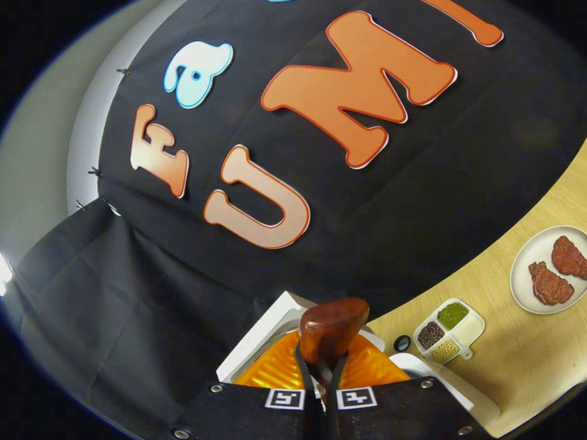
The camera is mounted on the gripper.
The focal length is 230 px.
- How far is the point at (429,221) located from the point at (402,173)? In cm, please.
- Looks like 16.7 cm.
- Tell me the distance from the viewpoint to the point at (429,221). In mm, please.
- Roughly 510 mm.
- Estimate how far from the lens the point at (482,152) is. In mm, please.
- About 369 mm from the camera.
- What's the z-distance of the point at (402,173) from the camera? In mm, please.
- It's roughly 466 mm from the lens.
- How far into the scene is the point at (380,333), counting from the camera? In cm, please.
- I'd say 59.9 cm.
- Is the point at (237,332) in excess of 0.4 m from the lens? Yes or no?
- yes
